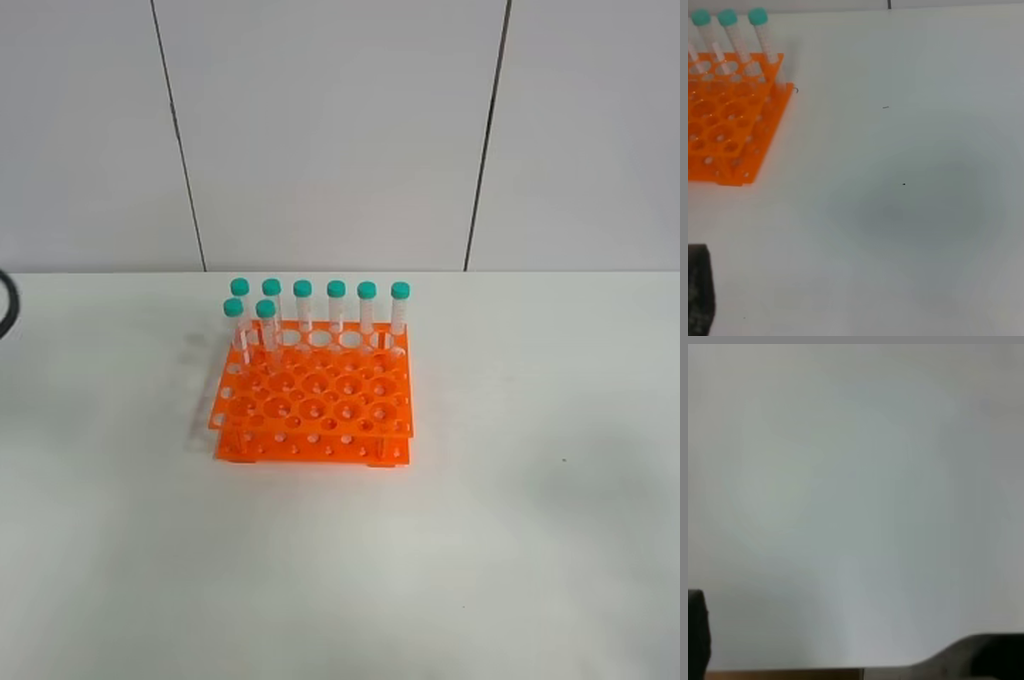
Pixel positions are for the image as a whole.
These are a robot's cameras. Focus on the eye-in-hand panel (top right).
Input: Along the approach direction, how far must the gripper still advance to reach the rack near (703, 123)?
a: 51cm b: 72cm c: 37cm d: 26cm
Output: c
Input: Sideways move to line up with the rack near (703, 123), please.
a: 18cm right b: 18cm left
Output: b
